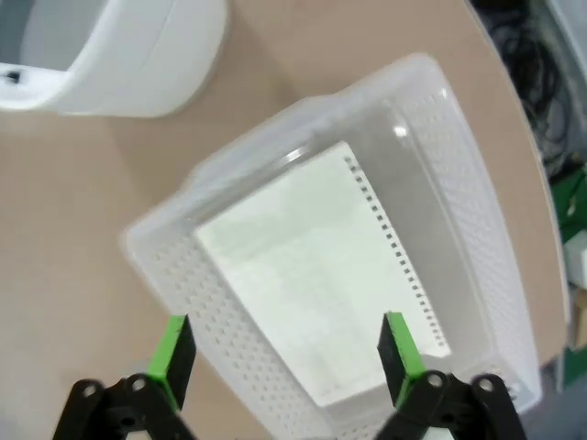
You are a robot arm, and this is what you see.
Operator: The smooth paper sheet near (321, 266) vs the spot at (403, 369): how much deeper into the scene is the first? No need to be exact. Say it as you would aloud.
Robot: Sixteen centimetres.
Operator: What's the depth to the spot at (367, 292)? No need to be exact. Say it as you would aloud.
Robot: Twenty-seven centimetres.
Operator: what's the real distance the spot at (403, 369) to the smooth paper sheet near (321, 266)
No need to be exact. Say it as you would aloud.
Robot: Sixteen centimetres.
